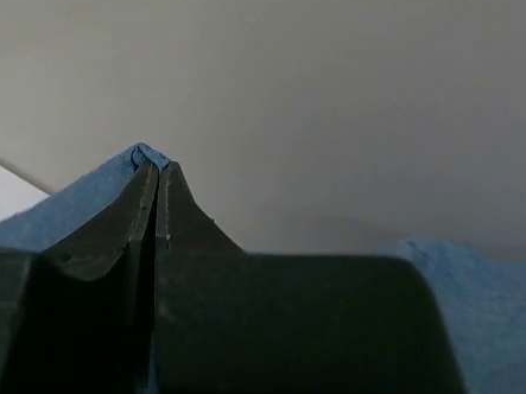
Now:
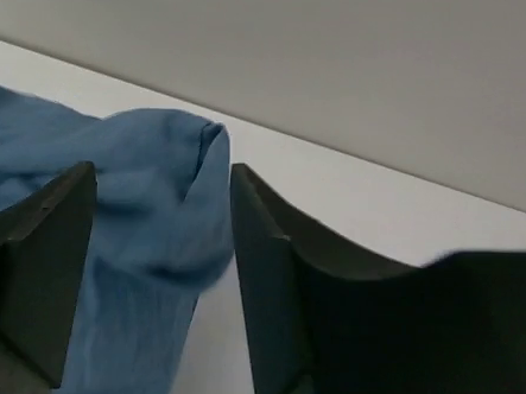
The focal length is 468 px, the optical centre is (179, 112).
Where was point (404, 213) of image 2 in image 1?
out of view
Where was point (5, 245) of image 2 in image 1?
on the gripper
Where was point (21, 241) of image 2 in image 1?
on the gripper
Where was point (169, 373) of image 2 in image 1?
out of view
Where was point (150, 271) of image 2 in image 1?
out of view
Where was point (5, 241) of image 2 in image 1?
on the gripper
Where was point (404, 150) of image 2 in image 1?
out of view
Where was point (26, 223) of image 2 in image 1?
on the gripper
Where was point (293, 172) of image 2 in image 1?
out of view
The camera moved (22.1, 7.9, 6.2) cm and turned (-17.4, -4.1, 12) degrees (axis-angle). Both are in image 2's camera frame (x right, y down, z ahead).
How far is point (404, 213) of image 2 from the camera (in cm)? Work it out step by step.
In image 1: out of view, so can't triangulate
Estimated depth: about 44.0 cm
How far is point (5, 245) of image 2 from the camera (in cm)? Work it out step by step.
In image 1: it moves with the camera, so can't triangulate
Estimated depth: about 8.0 cm
